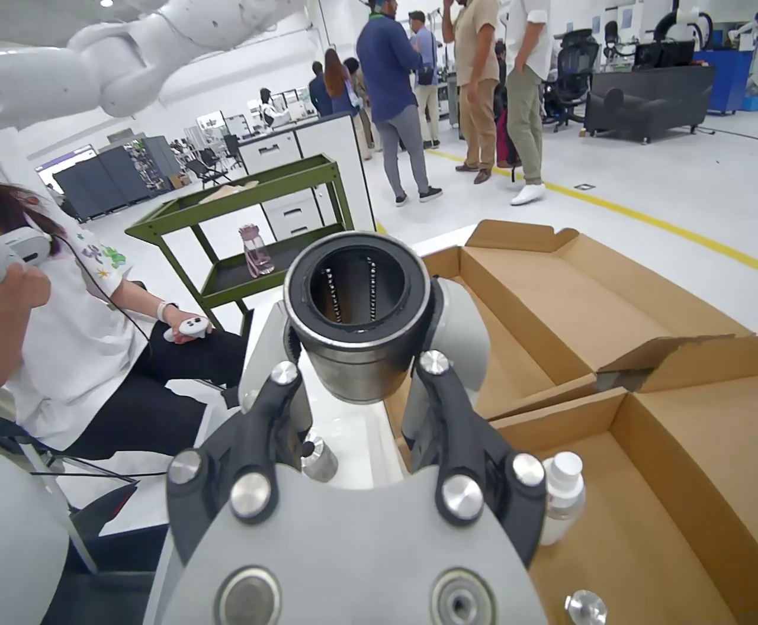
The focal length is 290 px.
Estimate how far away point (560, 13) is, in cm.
336.7
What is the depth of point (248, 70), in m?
4.522
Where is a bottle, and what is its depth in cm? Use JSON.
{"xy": [564, 480], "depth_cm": 15.9}
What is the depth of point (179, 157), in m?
4.738
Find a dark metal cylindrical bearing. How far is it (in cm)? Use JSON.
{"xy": [356, 292], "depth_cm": 12.7}
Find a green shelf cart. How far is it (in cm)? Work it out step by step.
Position in the image: (230, 283)
Opposite edges: (183, 283), (318, 155)
Span in the image = √((318 - 183)² + (283 - 155)²) = 186 px
True span ≈ 69.6 cm
Depth = focal length × true span / span in the image = 290 × 69.6 / 186 = 108.5 cm
